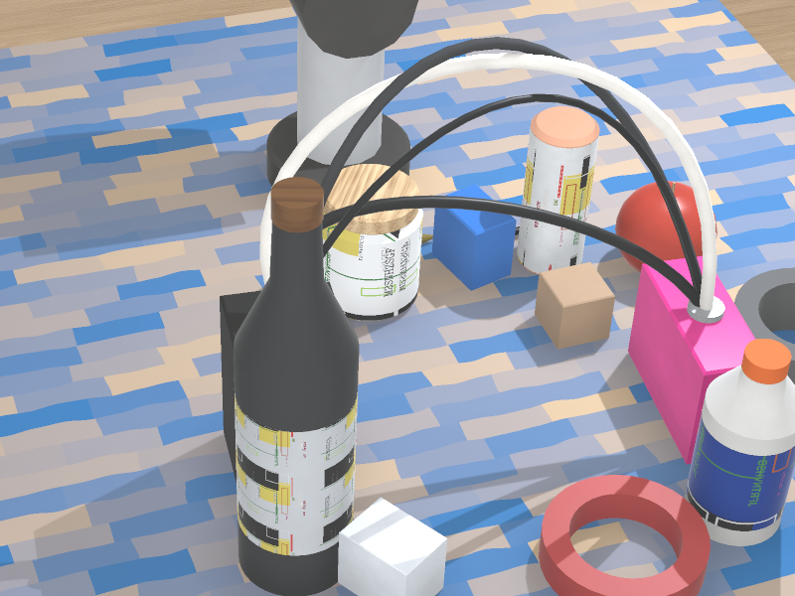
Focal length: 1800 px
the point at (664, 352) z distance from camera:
130 cm
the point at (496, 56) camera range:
114 cm
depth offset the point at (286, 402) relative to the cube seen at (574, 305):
-28 cm
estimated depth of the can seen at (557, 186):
138 cm
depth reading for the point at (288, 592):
118 cm
